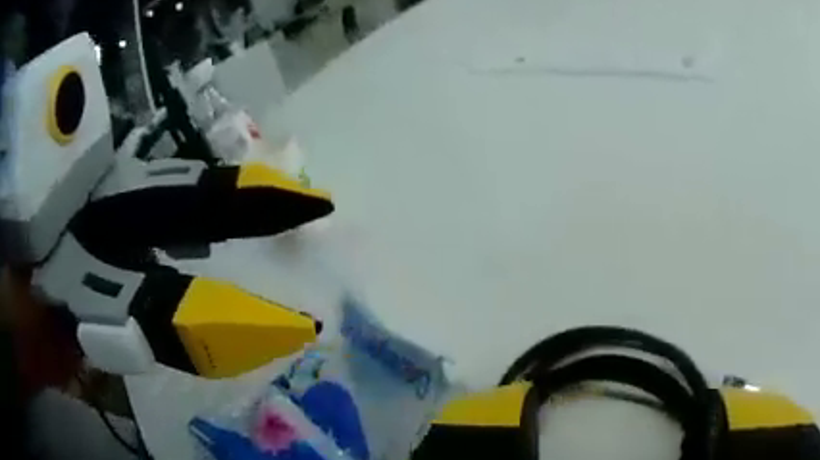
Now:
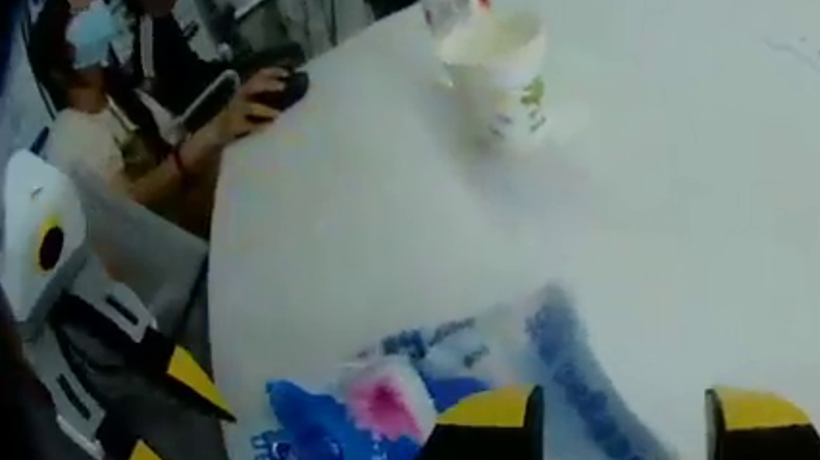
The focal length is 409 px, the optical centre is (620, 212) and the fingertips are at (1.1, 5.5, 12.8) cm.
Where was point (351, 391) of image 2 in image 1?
[250, 425]
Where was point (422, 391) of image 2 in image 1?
[303, 418]
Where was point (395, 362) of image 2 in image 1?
[278, 402]
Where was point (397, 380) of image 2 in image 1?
[281, 411]
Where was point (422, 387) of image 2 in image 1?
[302, 414]
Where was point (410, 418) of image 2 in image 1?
[304, 443]
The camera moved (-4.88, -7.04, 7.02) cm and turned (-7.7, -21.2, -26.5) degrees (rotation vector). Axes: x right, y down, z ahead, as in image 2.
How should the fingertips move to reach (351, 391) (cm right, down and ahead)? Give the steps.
Match in image 1: (250, 425)
Lens distortion: too large to triangulate
Estimated depth: about 14.4 cm
Right of the camera: about -12.3 cm
Down from the camera: about 8.2 cm
From the fingertips = (right, down, depth) - fingertips = (-12.3, 8.2, 14.4) - (1.1, 5.5, 12.8) = (-13.4, 2.7, 1.6) cm
Between the fingers? no
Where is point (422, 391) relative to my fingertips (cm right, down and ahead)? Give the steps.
Match in image 1: (303, 418)
Lens distortion: too large to triangulate
Estimated depth: about 15.8 cm
Right of the camera: about -9.0 cm
Down from the camera: about 8.2 cm
From the fingertips = (right, down, depth) - fingertips = (-9.0, 8.2, 15.8) - (1.1, 5.5, 12.8) = (-10.1, 2.7, 3.0) cm
Between the fingers? no
